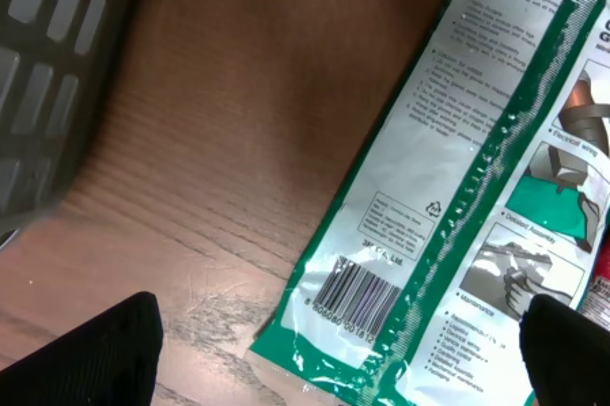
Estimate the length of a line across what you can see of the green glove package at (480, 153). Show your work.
Actual span ≈ 12.8 cm
Edges: (390, 103), (607, 223)
Span in pixels = √((607 − 390)² + (223 − 103)²) = 248 px
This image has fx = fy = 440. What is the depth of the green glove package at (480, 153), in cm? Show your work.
Depth = focal length × actual span / span in pixels = 440 × 12.8 / 248 = 22.7 cm
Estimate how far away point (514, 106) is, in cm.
22.5
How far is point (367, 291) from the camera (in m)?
0.23
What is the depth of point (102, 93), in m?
0.24
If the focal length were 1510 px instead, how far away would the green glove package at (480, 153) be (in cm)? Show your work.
Depth = focal length × actual span / span in pixels = 1510 × 12.8 / 248 = 77.9 cm
